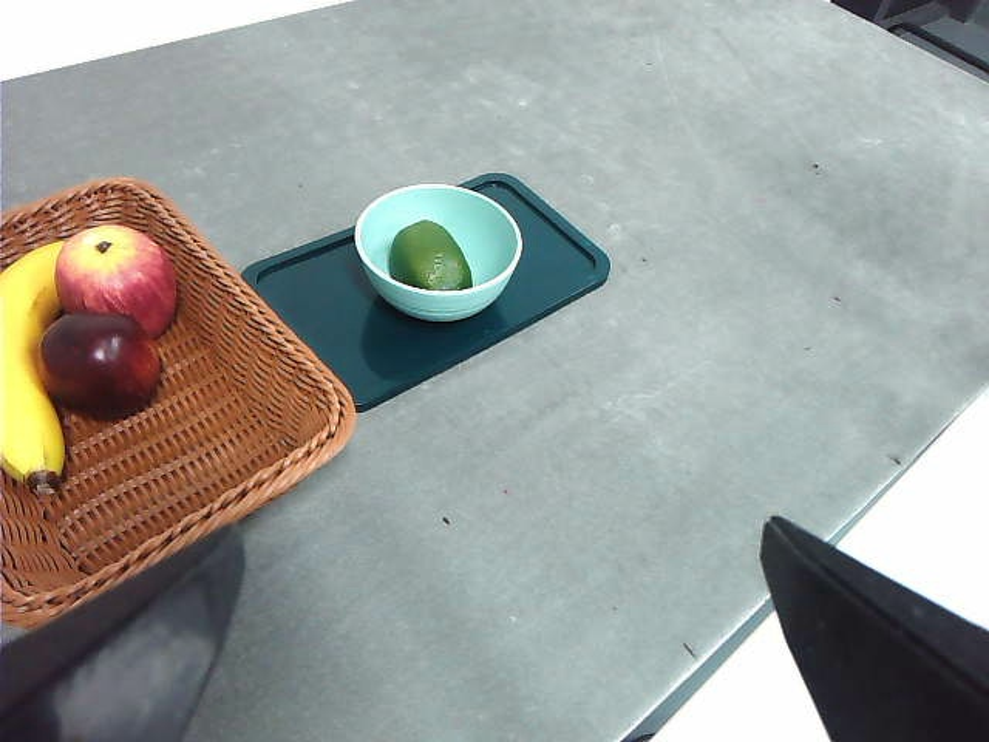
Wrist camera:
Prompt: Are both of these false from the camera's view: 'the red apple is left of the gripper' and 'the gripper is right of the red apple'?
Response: no

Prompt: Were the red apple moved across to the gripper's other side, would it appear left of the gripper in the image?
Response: no

